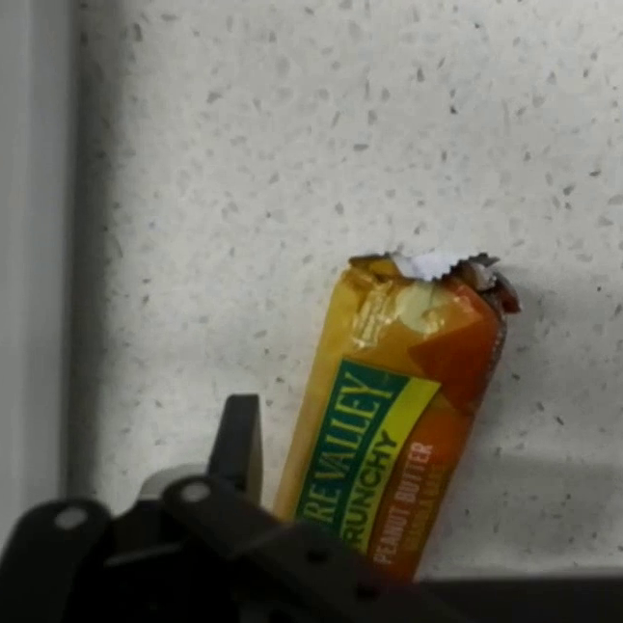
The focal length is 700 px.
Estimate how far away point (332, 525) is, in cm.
17.7
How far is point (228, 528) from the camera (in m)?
0.10
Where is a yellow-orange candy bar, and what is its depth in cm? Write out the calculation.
Location: (412, 336)
Opposite edges: (312, 365), (470, 427)
Apparent span = √((470 - 312)² + (427 - 365)²) = 170 px
Actual span ≈ 4.2 cm
Depth = focal length · actual span / apparent span = 700 · 4.2 / 170 = 17.3 cm
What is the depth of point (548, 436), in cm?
20.6
